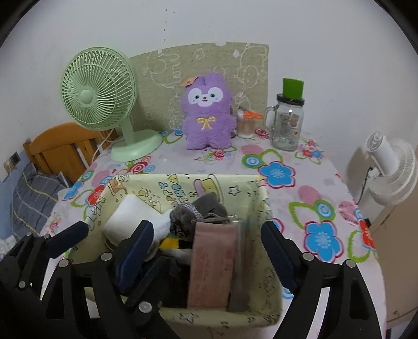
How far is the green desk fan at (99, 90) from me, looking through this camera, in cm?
25.6 centimetres
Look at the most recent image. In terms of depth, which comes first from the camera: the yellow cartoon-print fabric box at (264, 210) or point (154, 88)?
The yellow cartoon-print fabric box at (264, 210)
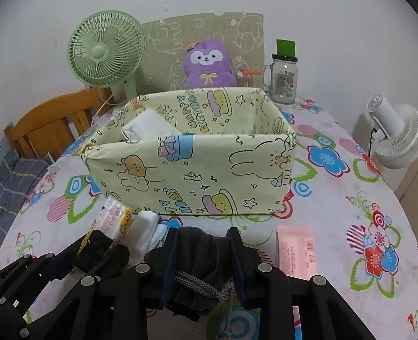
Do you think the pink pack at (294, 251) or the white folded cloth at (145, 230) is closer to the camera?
The pink pack
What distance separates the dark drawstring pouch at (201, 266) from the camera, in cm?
9.5 centimetres
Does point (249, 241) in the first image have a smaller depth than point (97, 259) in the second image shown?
No
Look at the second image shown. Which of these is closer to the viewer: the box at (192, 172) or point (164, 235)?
The box at (192, 172)
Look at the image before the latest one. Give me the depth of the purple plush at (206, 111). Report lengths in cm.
38.7 centimetres
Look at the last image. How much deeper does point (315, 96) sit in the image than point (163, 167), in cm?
41.7 centimetres
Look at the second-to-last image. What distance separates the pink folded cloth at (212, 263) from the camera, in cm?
13.2 centimetres
